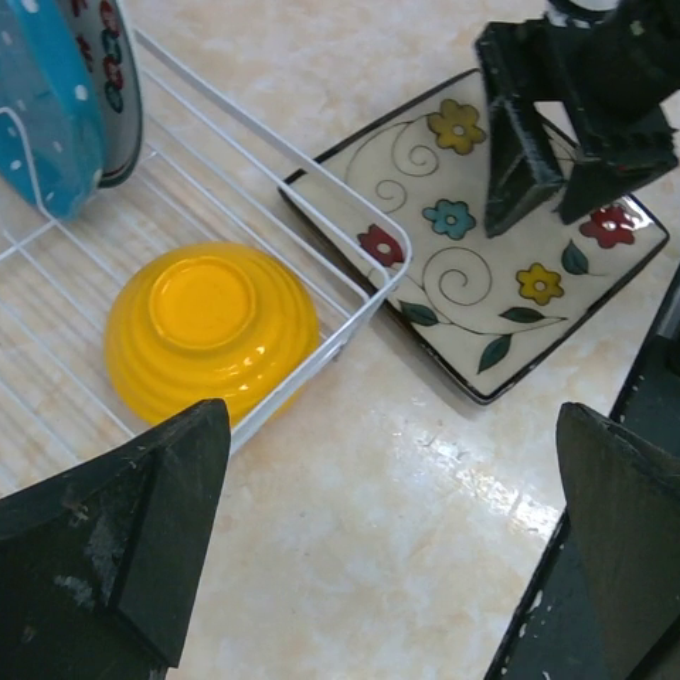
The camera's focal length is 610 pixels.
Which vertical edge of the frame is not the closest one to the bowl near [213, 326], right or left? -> right
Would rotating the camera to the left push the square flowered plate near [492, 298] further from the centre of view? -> yes
